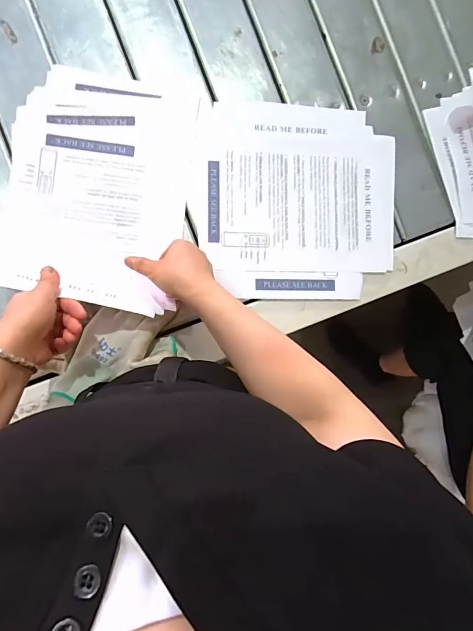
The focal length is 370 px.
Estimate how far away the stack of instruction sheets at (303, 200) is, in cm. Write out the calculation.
Edge pixels: (187, 202), (394, 202)
Real span ≈ 30.9 cm
Apparent span = 394 - 187 = 207 px
Distance = focal length × real span / apparent span = 370 × 30.9 / 207 = 55.2 cm
